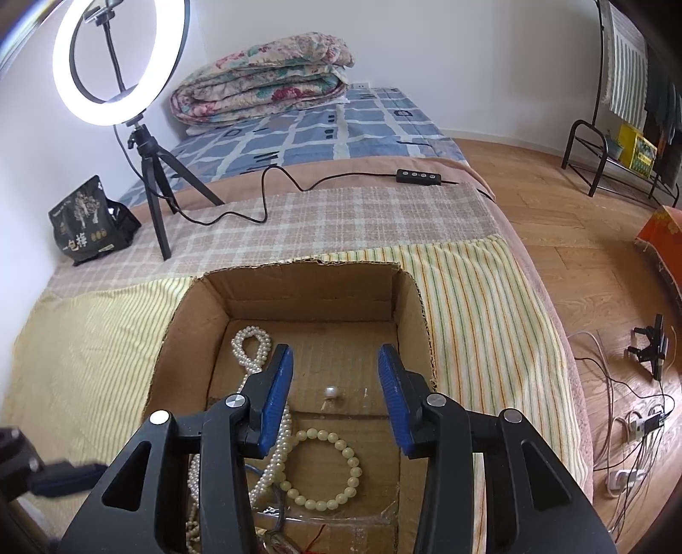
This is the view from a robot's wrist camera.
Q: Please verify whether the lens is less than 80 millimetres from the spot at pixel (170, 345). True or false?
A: false
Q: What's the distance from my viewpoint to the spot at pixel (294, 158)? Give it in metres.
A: Somewhere near 0.502 metres.
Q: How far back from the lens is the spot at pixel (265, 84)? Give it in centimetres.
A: Looks like 75.4 centimetres.
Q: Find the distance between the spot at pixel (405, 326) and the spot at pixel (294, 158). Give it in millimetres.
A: The distance is about 457 millimetres.
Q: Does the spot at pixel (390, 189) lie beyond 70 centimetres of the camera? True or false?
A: false
